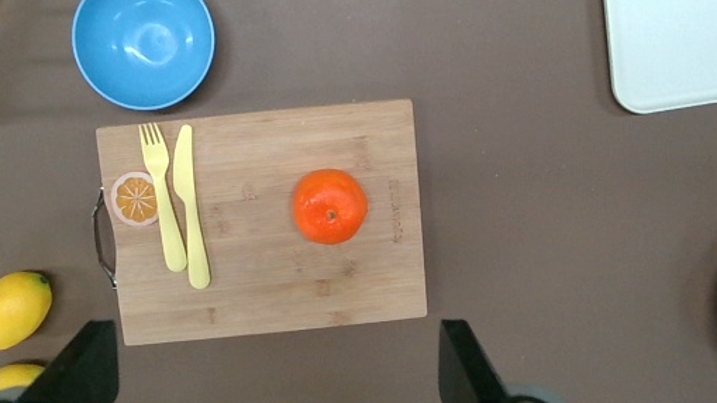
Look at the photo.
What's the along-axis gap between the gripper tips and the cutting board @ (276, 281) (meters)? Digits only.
0.407
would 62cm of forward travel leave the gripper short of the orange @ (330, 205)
No.
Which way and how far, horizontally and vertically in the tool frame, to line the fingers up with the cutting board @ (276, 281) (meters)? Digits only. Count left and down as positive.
0.030, 0.139
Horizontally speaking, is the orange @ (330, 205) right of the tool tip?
Yes.
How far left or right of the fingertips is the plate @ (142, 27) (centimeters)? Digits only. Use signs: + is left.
16.4
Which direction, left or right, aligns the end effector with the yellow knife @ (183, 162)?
left
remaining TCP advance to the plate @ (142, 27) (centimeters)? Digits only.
39.9
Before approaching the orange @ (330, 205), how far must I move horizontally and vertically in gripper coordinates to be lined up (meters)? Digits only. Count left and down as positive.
-0.025, 0.043
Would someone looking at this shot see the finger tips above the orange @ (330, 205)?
No.
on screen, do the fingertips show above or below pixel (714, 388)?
Above.
